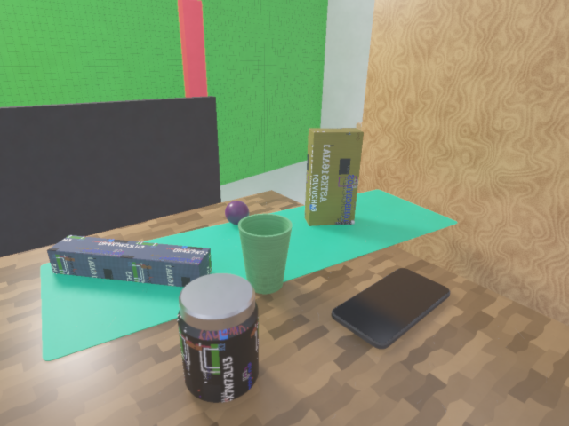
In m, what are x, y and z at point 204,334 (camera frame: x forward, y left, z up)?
(0.285, 0.063, -0.095)

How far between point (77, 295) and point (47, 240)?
0.435 metres

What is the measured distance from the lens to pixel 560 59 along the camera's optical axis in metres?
0.607

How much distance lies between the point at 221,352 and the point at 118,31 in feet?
8.892

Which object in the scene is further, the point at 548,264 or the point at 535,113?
the point at 548,264

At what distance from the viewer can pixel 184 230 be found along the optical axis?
622 mm

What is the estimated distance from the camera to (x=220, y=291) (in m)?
0.307

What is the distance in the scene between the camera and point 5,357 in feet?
1.176

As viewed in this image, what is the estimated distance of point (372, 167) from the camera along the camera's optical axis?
0.964 meters

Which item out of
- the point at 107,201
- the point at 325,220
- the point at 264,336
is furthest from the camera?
the point at 107,201

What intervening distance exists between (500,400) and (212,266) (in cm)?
36.4

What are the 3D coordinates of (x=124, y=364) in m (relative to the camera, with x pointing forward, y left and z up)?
(0.353, 0.155, -0.147)

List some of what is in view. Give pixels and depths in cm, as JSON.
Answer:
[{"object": "ball", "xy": [236, 211], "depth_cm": 61.9}, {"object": "box", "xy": [332, 175], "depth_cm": 61.3}, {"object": "jar", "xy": [219, 336], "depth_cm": 28.4}, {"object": "phone", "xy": [390, 307], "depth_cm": 42.9}]

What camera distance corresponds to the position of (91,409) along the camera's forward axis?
0.308 m

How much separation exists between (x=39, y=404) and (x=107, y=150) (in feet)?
2.010

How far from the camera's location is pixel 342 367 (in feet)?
1.165

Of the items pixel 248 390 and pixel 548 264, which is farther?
pixel 548 264

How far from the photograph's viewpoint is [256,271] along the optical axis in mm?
443
